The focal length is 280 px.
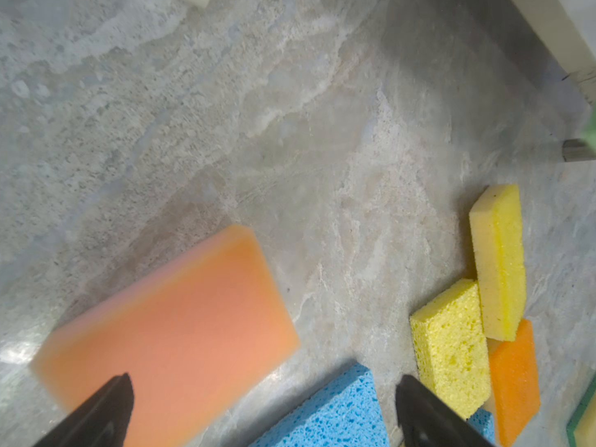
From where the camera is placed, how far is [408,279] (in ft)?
0.790

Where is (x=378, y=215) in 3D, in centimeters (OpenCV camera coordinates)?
(5.8, -0.5, 21.6)

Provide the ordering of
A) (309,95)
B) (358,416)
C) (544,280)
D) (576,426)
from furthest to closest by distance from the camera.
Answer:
(576,426), (544,280), (358,416), (309,95)

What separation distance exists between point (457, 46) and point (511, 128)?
10.6 cm

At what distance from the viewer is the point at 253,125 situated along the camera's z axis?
15.8 cm

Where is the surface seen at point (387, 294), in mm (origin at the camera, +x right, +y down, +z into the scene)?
(69, 54, 229)

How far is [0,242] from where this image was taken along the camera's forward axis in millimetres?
100

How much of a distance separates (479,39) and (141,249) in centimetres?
30.9

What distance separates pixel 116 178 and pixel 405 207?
20.3 cm

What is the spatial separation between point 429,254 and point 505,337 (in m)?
0.097

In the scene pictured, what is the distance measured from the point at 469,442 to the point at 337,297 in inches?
5.28

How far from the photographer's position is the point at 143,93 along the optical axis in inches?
4.97

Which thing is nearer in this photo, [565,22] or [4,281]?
[4,281]

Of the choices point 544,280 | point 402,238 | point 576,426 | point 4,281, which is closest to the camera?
point 4,281

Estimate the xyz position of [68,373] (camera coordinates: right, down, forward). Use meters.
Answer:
(-0.088, 0.054, 0.093)

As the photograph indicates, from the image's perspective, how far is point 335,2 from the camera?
0.594ft

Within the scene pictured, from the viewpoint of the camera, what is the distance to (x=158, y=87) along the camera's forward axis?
0.130 m

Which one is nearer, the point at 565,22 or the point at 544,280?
the point at 565,22

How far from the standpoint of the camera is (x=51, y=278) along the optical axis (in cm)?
11.0

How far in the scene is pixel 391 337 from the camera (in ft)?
0.775

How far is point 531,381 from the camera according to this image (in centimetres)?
33.7

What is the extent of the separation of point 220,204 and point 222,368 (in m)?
0.079

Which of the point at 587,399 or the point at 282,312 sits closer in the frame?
the point at 282,312
